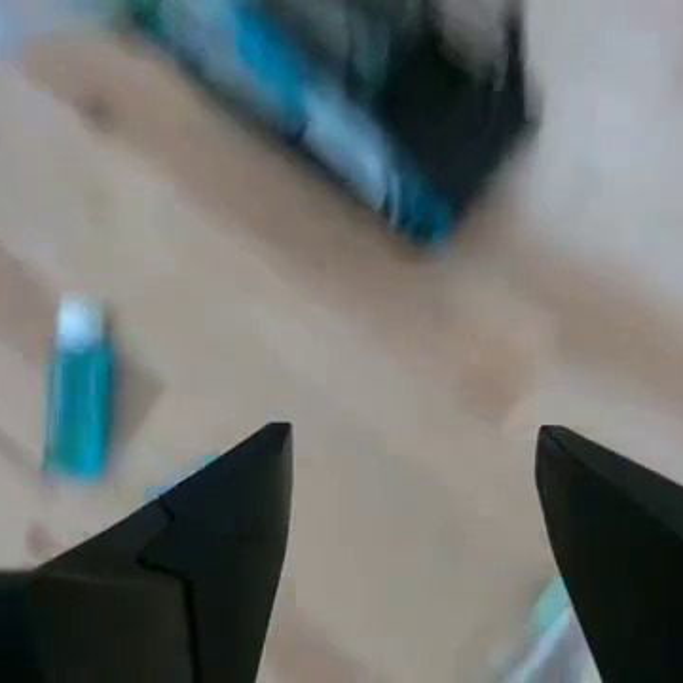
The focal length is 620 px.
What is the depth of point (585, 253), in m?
0.26
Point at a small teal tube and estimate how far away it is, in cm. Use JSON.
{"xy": [76, 420], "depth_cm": 31.7}
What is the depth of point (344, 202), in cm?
29.1
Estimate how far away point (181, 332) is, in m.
0.32
